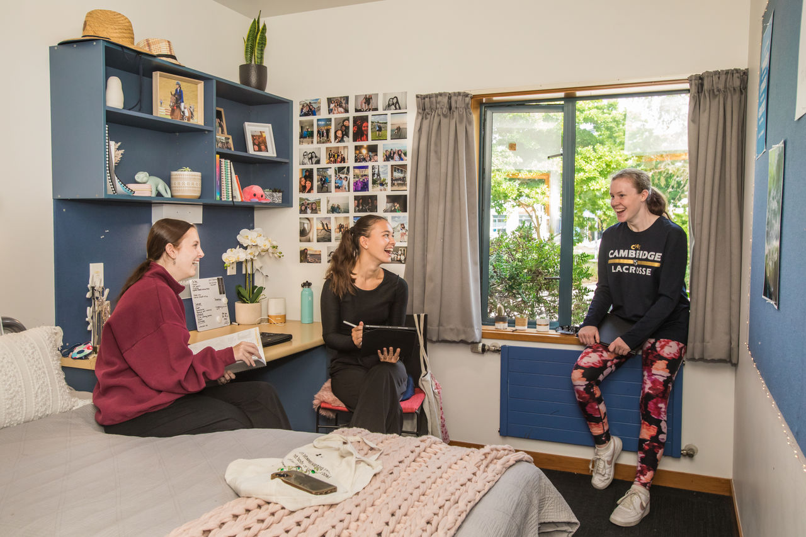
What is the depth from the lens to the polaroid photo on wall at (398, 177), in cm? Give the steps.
Edge pixels: (398, 164), (398, 190)
Real span across the view ~ 15.5 cm
Span in pixels = 190 - 164 = 26 px
Focal length ~ 600 px
Distance = focal length * real span / span in pixels = 600 * 15.5 / 26 = 357.7 cm
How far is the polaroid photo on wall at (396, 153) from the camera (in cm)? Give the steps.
Edge pixels: (382, 152), (407, 152)
Real span across the view ~ 14.3 cm
Span in pixels = 407 - 382 = 25 px
Distance = focal length * real span / span in pixels = 600 * 14.3 / 25 = 343.2 cm
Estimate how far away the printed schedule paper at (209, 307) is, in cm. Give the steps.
Edge pixels: (205, 278), (214, 329)
Real span across the view ~ 30.3 cm
Span in pixels = sqrt((214 - 205)**2 + (329 - 278)**2) = 52 px
Distance = focal length * real span / span in pixels = 600 * 30.3 / 52 = 349.6 cm
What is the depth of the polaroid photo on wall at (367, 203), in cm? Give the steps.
Edge pixels: (354, 203), (377, 203)
Real span across the view ~ 14.2 cm
Span in pixels = 377 - 354 = 23 px
Distance = focal length * real span / span in pixels = 600 * 14.2 / 23 = 370.4 cm
